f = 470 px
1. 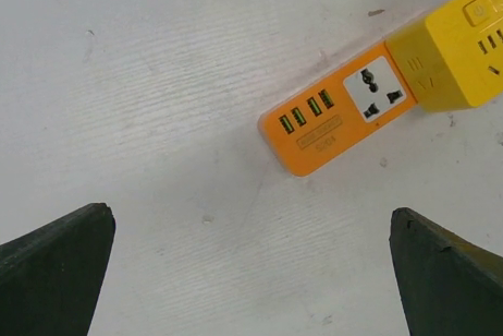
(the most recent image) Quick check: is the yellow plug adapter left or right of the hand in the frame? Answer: right
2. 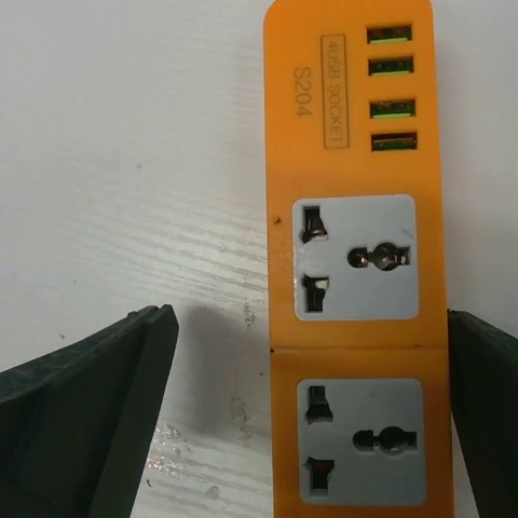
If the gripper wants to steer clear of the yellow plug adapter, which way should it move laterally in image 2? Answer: left
